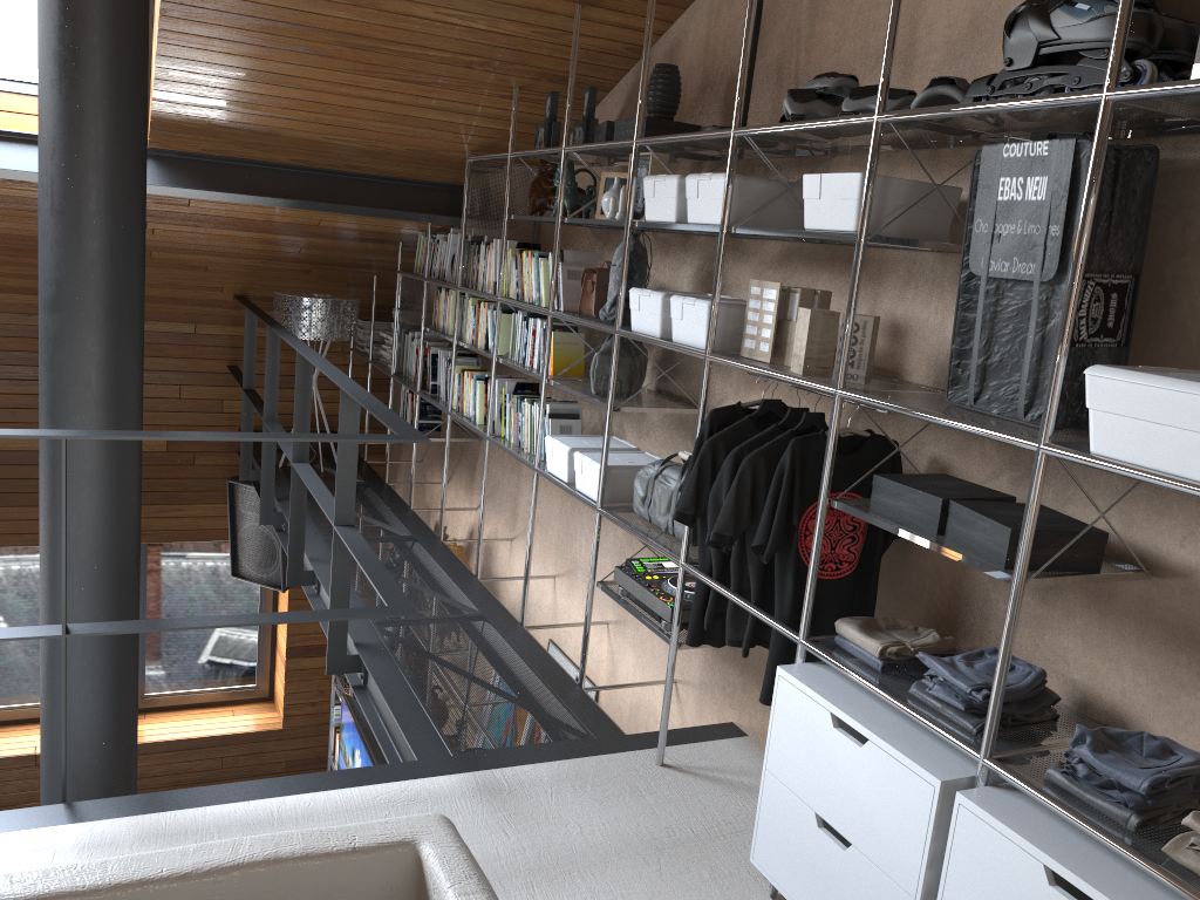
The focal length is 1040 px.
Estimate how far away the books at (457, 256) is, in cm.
508.1
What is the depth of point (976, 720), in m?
2.062
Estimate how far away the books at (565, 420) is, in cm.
399.8
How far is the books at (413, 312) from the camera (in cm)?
599.2
